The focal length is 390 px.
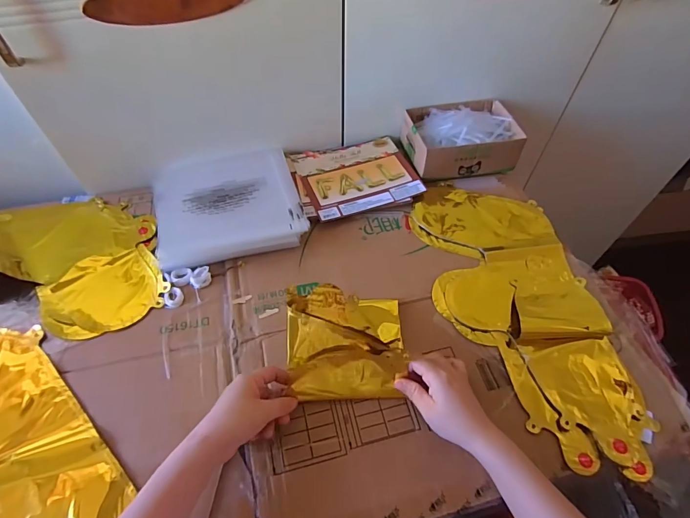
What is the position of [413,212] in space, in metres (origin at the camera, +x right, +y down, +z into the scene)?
(0.115, -0.077, 0.657)

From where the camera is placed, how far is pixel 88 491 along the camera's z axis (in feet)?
1.341

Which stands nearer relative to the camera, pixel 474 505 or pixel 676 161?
pixel 474 505

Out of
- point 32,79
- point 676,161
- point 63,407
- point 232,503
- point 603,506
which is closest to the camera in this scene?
point 232,503

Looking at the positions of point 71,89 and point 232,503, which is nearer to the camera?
point 232,503

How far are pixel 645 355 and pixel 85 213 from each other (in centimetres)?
85.6

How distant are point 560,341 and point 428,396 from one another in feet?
0.692

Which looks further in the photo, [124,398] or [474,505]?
[124,398]

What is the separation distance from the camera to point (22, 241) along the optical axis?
591 mm

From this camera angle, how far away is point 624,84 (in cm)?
108.3

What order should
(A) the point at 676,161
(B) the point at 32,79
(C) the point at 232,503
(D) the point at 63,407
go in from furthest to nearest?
(A) the point at 676,161, (B) the point at 32,79, (D) the point at 63,407, (C) the point at 232,503

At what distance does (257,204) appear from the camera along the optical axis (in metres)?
0.630

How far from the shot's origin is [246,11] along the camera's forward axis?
1.979 ft

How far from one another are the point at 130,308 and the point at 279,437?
0.882 feet

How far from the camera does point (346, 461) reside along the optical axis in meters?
0.437

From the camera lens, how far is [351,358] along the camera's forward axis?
445 millimetres

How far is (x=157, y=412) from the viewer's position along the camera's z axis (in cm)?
45.8

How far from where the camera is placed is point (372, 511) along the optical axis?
0.411m

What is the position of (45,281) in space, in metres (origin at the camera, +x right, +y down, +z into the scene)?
(-0.425, 0.032, 0.556)

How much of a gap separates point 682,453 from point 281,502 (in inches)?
18.25

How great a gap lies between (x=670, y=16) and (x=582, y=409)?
1.021 meters

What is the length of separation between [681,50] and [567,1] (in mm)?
567

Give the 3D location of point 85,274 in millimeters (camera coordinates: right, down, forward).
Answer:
(-374, 22, 565)
